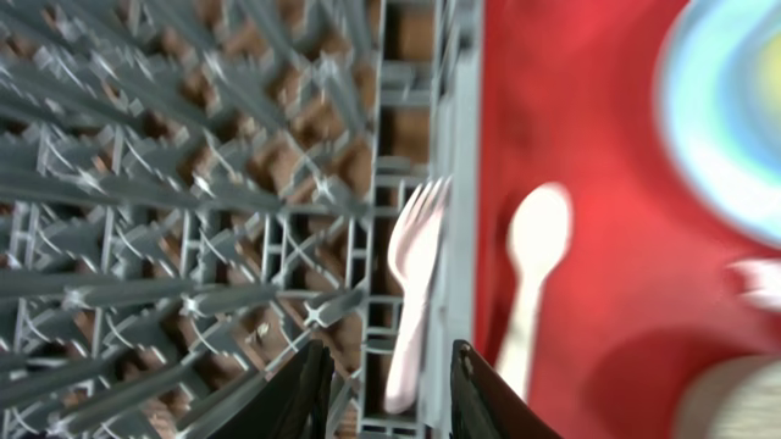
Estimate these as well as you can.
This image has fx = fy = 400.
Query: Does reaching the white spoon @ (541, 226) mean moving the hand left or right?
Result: right
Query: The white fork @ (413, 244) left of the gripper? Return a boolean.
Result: false
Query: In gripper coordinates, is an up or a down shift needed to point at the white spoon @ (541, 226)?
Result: down
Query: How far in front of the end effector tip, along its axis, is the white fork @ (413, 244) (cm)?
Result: 8.3
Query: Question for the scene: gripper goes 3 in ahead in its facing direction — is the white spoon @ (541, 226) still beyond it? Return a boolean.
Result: true
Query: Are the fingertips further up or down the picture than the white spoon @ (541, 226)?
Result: down
